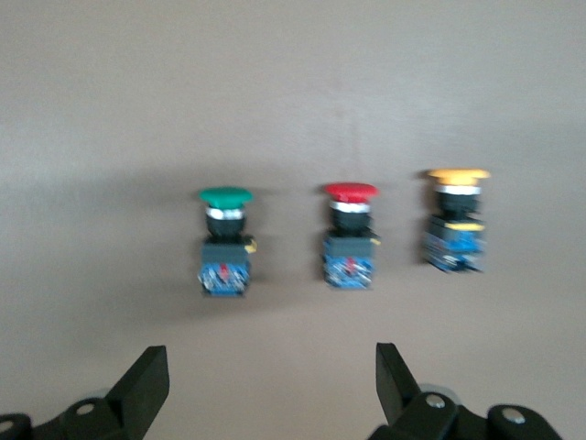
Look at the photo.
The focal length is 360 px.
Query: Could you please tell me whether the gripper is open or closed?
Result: It is open
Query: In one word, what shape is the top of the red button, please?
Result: Round
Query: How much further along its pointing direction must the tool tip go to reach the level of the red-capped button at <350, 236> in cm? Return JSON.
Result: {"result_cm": 10}
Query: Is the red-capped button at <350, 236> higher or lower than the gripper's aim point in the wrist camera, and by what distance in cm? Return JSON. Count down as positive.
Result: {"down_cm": -4}
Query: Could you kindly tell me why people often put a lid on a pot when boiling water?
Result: A lid keeps the heat in, so the water boils faster.
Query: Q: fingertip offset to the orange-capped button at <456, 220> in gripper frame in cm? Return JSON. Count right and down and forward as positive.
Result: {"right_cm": 13, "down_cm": -5, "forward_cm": 10}
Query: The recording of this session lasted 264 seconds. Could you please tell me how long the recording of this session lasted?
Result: The recording lasted 264 seconds.
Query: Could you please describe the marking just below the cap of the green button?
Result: A silvery-white band
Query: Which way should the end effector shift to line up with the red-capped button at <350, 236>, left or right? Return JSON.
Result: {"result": "right"}
